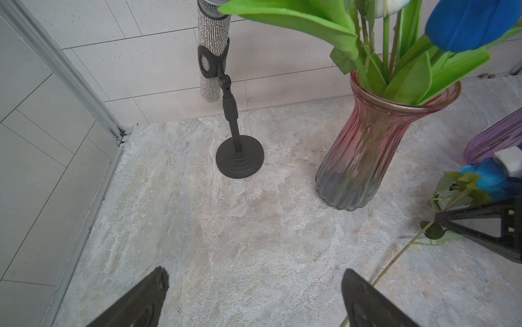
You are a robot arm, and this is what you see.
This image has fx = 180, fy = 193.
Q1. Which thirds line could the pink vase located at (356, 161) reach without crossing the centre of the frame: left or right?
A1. right

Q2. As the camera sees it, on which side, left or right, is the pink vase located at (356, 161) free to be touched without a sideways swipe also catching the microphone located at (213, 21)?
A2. right

